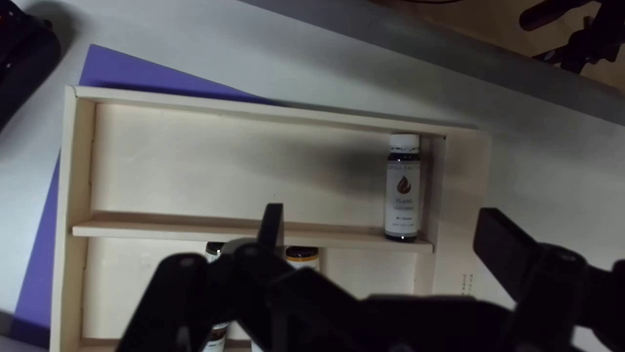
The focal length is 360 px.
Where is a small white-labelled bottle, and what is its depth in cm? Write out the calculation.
Pixel: (403, 196)
Edges: (401, 241), (405, 134)
Size in the image = sqrt((405 - 401)**2 + (241 - 134)**2) = 107 px
Actual size ~ 8.1 cm
Distance from the camera = focal length * actual size / size in the image = 360 * 8.1 / 107 = 27.3 cm
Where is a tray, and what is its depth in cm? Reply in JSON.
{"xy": [64, 205], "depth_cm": 21.9}
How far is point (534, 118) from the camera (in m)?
0.300
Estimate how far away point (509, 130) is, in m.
0.297
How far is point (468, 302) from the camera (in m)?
0.096
